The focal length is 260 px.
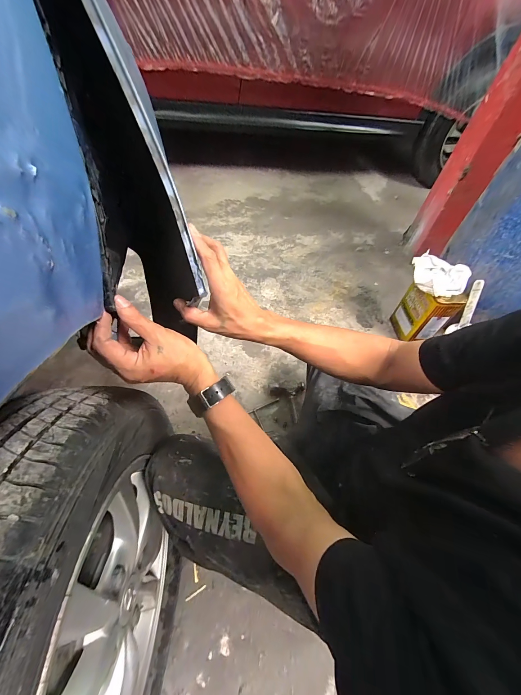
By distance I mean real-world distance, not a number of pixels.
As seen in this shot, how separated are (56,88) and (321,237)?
153.7 cm

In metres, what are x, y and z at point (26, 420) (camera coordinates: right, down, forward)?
(-0.245, 0.077, 0.277)

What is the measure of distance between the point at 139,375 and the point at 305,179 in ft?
7.597

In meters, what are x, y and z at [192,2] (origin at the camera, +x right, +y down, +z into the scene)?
(-0.291, -1.479, 1.131)

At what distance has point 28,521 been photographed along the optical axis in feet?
0.670

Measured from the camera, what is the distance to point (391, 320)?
3.738 ft

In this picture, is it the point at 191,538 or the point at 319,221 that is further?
the point at 319,221

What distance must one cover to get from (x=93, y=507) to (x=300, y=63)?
6.587 ft

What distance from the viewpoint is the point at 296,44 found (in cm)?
129.2

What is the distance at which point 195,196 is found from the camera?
1725 mm

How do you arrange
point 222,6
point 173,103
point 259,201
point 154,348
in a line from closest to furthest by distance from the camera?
point 154,348 → point 222,6 → point 173,103 → point 259,201

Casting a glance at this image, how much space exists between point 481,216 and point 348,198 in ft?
4.302

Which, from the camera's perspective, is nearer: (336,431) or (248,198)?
(336,431)

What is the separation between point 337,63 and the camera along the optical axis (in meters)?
1.361

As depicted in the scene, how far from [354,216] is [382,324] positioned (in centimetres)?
100.9

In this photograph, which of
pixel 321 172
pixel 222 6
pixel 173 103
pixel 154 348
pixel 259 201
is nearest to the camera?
pixel 154 348

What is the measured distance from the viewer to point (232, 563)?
39.5cm

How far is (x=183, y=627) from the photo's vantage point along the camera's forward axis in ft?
1.974

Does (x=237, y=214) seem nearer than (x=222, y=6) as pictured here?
No

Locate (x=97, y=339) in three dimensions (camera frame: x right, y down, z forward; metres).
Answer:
(-0.171, -0.009, 0.277)

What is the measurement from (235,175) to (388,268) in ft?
4.416

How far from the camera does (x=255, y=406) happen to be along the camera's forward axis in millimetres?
890

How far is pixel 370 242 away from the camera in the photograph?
1.544 metres
